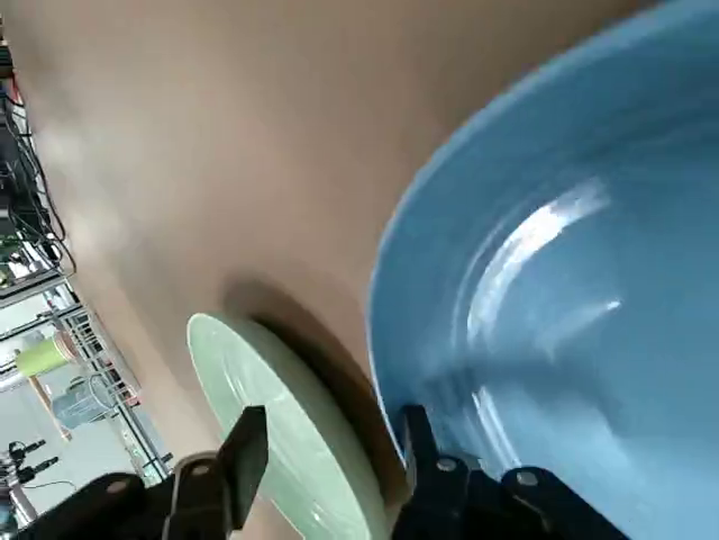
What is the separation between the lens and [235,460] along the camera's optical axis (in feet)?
0.368

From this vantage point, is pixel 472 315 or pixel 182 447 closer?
pixel 472 315

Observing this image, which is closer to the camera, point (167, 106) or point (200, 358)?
point (167, 106)

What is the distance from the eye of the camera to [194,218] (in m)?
0.293

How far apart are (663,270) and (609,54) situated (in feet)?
0.161

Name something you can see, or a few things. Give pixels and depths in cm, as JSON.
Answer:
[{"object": "blue plate", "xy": [584, 249], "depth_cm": 10.2}]

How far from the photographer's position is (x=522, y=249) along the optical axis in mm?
112

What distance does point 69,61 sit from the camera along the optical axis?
349mm

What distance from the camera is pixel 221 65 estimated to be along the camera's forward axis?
18.9cm

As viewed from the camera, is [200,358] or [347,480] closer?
[347,480]

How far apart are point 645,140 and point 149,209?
36.1 centimetres

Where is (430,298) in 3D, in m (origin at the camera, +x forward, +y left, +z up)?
(0.127, -0.020, -0.008)

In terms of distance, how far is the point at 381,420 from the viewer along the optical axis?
0.221 metres

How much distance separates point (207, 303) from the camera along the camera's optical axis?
35.4cm

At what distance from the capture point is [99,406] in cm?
107.8

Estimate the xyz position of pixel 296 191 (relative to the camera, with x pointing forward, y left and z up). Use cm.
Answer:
(18.9, 2.8, 3.5)

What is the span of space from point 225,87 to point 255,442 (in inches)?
5.98

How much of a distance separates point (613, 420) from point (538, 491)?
1.51 inches
